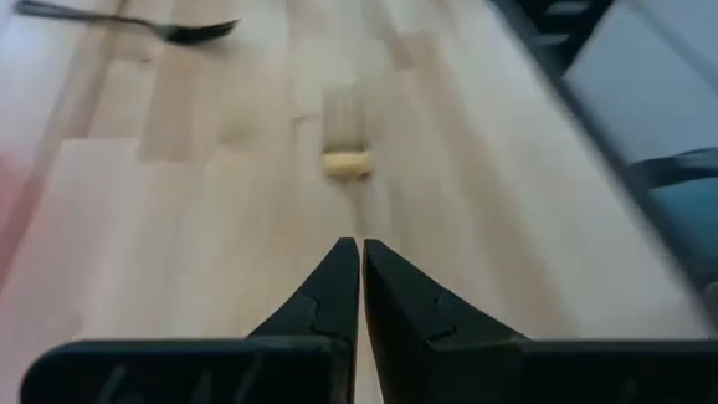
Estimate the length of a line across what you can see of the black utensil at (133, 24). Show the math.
True size: about 16.3 cm
Edge pixels: (17, 13), (227, 34)
Size in pixels = sqrt((227 - 17)^2 + (34 - 13)^2) = 211 px
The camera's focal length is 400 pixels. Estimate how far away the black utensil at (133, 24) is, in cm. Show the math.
Distance from the camera = focal length * true size / size in pixels = 400 * 16.3 / 211 = 30.9 cm
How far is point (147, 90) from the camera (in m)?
0.257
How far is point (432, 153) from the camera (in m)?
0.239
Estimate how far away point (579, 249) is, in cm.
20.4
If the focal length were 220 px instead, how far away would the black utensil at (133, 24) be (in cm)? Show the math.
Distance from the camera = focal length * true size / size in pixels = 220 * 16.3 / 211 = 17.0 cm
